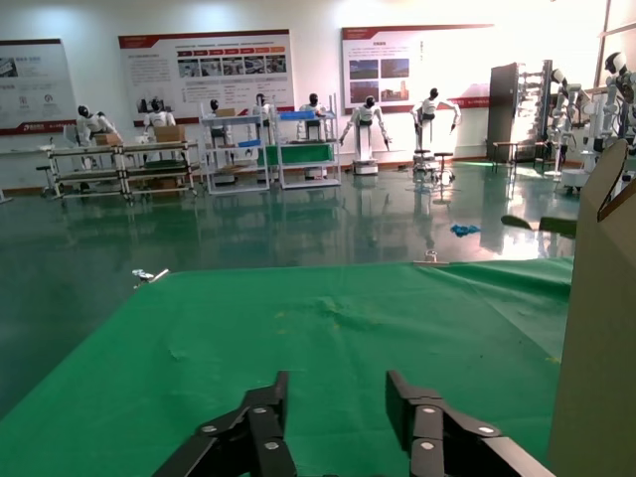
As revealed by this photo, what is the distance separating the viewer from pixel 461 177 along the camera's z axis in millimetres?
5366

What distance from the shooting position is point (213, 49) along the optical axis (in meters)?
5.53

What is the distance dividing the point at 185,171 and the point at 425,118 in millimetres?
3461

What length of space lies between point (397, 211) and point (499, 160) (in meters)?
3.01

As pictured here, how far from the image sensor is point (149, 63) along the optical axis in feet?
18.09

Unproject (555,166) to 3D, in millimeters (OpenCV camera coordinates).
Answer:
(3251, -951, 5241)

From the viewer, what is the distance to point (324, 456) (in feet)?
1.31

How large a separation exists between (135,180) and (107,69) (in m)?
1.69

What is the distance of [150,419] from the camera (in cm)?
46.8

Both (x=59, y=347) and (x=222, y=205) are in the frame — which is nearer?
(x=59, y=347)

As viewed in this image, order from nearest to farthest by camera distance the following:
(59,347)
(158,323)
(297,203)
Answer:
(158,323) < (59,347) < (297,203)

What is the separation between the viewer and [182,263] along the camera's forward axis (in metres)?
3.03

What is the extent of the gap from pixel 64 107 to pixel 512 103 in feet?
21.23

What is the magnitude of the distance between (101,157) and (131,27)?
1.85 m

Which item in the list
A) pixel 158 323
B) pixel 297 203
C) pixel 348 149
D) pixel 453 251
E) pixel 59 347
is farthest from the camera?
pixel 348 149

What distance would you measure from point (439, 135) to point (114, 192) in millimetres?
4740

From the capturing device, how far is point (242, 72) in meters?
5.68

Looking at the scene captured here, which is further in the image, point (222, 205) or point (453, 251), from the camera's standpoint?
point (222, 205)

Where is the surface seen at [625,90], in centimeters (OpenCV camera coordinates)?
(334.8, -157.2, 416.2)

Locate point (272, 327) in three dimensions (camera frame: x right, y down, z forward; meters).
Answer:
(-0.072, 0.153, 0.659)

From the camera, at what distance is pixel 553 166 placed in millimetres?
5462

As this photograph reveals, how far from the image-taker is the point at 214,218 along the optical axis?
13.384 feet

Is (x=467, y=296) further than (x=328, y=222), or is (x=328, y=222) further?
(x=328, y=222)
